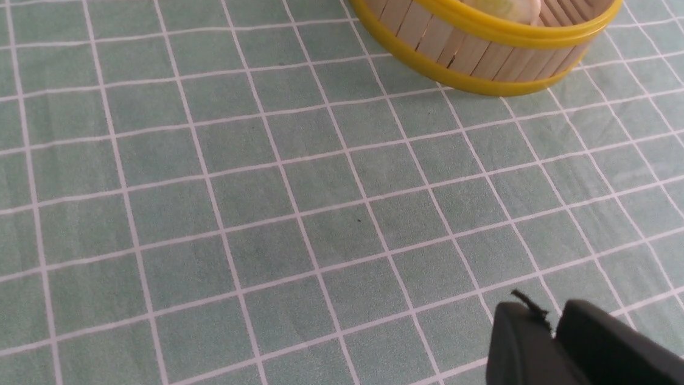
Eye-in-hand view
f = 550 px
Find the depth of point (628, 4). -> 22.1 inches
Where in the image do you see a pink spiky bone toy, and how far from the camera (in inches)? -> I can't tell, because I don't see any pink spiky bone toy.
